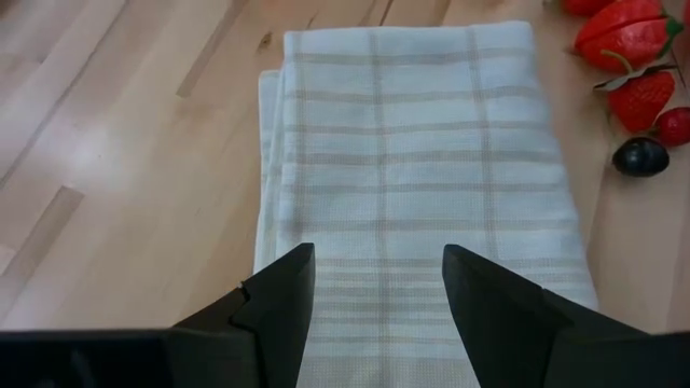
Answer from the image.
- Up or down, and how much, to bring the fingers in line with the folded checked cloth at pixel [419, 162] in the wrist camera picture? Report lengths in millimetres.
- 4 millimeters up.
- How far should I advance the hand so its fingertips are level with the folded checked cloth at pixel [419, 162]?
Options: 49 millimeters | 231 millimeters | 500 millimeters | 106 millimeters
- 106 millimeters
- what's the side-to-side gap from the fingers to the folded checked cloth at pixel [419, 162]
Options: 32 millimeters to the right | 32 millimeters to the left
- 32 millimeters to the right
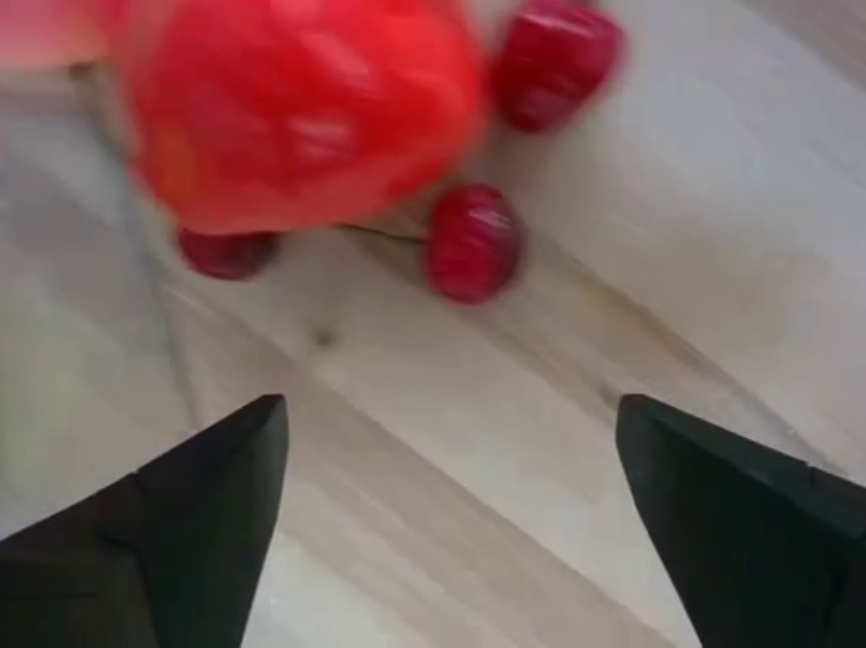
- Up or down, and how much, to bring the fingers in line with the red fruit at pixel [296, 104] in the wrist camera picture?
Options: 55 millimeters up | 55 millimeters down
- 55 millimeters up
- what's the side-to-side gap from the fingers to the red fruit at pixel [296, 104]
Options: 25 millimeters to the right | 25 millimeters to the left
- 25 millimeters to the left
